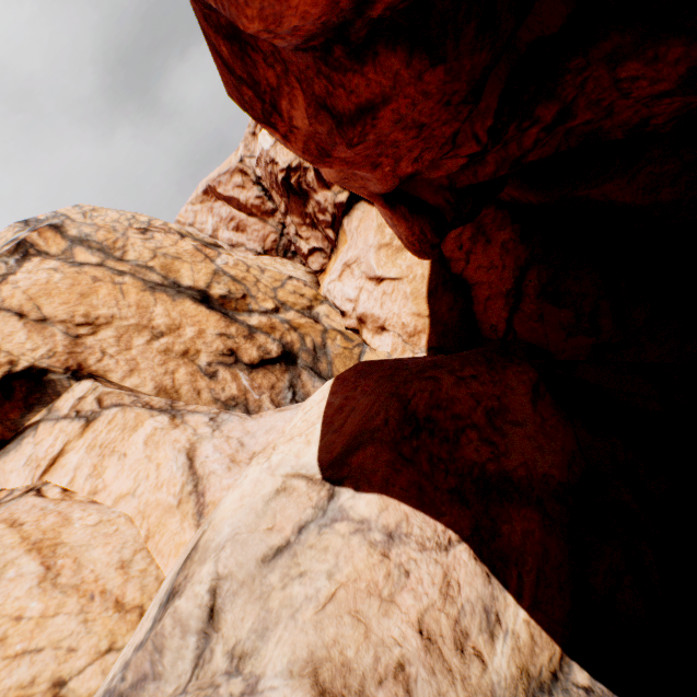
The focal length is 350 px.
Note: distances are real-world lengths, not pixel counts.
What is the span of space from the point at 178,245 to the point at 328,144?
59.9 ft

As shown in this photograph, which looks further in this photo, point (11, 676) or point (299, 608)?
point (11, 676)

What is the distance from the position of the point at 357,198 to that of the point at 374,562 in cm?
2202

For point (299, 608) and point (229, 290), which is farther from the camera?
point (229, 290)

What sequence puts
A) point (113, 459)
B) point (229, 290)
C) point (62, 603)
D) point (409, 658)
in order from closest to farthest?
point (409, 658) → point (62, 603) → point (113, 459) → point (229, 290)

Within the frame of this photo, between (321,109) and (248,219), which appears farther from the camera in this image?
(248,219)

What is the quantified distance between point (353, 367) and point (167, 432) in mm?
7662

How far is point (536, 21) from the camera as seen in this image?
13.2ft

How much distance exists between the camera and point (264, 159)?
25.0 meters

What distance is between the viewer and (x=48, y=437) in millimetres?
11056

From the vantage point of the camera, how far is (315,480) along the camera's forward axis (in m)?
3.42

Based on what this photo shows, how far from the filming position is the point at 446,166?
7.46 m

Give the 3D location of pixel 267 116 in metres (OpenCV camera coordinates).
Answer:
(-0.95, -2.72, 4.11)

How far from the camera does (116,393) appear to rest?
11.6 metres

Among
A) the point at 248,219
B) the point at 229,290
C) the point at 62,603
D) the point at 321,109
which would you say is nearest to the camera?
the point at 321,109

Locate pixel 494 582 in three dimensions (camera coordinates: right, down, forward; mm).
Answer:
(1384, 2229, 3331)

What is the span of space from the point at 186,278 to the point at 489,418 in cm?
1786

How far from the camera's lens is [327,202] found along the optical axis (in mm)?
22185

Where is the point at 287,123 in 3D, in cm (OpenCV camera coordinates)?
(-72, -263, 410)

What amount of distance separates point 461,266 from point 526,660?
677 inches

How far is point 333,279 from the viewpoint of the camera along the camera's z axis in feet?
72.4

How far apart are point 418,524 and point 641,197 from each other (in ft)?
47.4

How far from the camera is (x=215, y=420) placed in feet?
35.9
